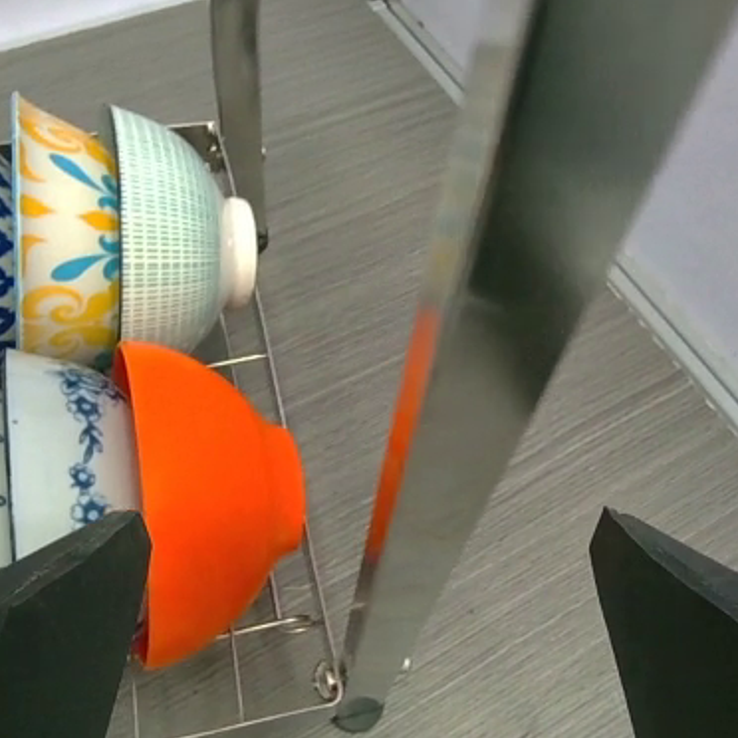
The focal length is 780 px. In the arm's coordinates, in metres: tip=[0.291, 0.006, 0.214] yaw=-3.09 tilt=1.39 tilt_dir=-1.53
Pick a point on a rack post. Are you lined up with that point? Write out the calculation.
Rack post: at (598, 46)
Spot straight below the gripper: (366, 531)
Gap right in the picture ≈ 0.014 m
Gap up in the picture ≈ -0.001 m
Picture right, in the arm's axes = (cos(yaw), sin(yaw)) = (cos(-3.09), sin(-3.09)) = (-0.999, -0.052)
Picture up, in the arm's axes = (-sin(yaw), cos(yaw)) = (0.052, -0.999)
Move = gap right · picture right + gap up · picture up = 0.014 · (-0.999, -0.052) + (-0.001) · (0.052, -0.999) = (-0.014, 0.000) m
Target = tip + move = (0.291, 0.006) + (-0.014, 0.000) = (0.277, 0.006) m
Length of the move = √((-0.014)² + 0.000²) = 0.014 m
Lined up (within 0.02 m)? 0.014 < 0.02, so yes
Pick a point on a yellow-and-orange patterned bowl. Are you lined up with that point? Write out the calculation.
Yellow-and-orange patterned bowl: at (64, 169)
Spot straight below the gripper: (366, 531)
Gap right in the picture ≈ -0.107 m
Gap up in the picture ≈ 0.163 m
Picture right, in the arm's axes = (cos(yaw), sin(yaw)) = (cos(-3.09), sin(-3.09)) = (-0.999, -0.052)
Picture up, in the arm's axes = (-sin(yaw), cos(yaw)) = (0.052, -0.999)
Move = gap right · picture right + gap up · picture up = -0.107 · (-0.999, -0.052) + 0.163 · (0.052, -0.999) = (0.115, -0.157) m
Target = tip + move = (0.291, 0.006) + (0.115, -0.157) = (0.406, -0.151) m
Length of the move = √(0.115² + (-0.157)²) = 0.195 m
Lined up (within 0.02 m)? 0.195 ≥ 0.02, so no
